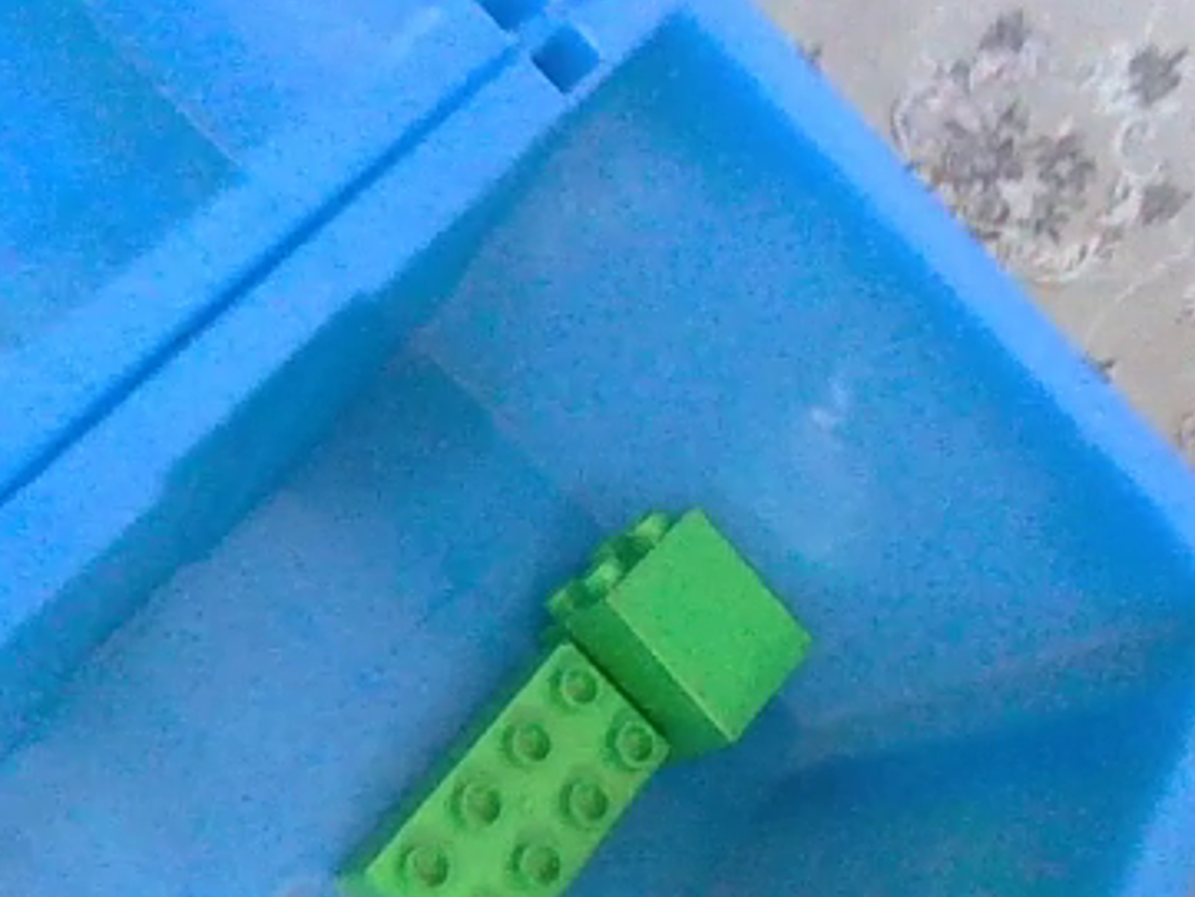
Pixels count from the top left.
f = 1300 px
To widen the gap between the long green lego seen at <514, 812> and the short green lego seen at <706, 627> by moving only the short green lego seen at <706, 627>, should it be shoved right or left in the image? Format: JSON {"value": "right"}
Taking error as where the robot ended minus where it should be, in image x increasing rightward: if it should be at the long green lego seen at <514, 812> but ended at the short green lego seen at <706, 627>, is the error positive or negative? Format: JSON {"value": "positive"}
